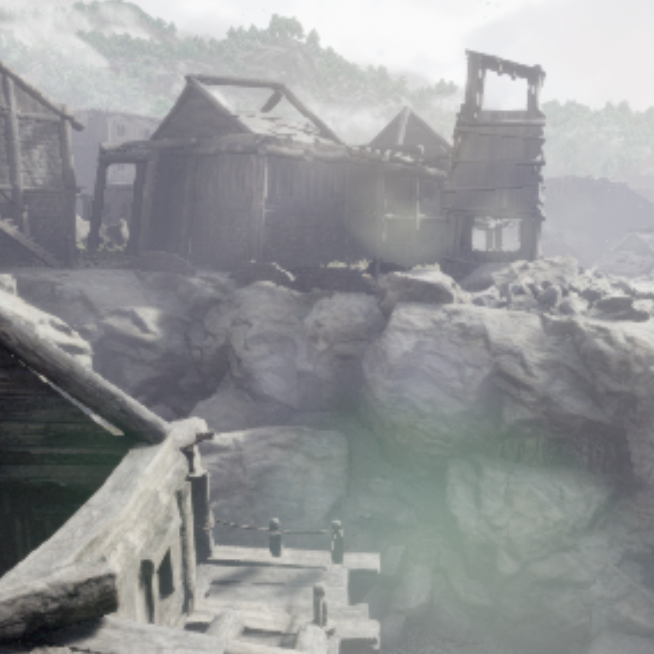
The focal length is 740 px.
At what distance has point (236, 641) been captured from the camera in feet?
21.3

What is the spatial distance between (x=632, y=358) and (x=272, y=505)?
30.7 ft

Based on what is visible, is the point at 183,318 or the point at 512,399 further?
the point at 183,318

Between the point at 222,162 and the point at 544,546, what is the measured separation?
22667 mm

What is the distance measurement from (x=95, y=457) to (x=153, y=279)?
19.0 meters

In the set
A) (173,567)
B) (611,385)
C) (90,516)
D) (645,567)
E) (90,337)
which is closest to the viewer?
(90,516)

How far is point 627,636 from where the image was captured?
1488cm

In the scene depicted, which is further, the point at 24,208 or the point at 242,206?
the point at 242,206

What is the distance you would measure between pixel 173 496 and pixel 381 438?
9768 mm

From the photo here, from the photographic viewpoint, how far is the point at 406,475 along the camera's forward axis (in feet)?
64.5

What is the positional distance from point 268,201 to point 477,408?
16.1 meters

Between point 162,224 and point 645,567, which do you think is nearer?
point 645,567

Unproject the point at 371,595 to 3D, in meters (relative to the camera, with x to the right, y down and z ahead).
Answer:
(1.09, 5.94, 16.67)

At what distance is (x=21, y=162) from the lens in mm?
30662

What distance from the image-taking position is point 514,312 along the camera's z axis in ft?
65.3

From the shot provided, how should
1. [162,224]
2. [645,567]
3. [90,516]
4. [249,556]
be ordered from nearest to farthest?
1. [90,516]
2. [249,556]
3. [645,567]
4. [162,224]

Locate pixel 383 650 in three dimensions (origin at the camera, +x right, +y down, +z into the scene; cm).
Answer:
(124, 661, 1540)

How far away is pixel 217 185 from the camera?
32.9 metres

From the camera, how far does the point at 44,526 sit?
36.4 ft

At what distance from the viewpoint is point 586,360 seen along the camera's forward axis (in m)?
18.0

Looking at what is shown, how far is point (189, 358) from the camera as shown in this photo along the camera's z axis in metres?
27.5

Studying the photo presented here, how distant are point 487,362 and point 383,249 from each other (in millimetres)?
18238

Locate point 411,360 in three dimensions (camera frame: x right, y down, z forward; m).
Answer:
(2.32, 0.87, 19.49)
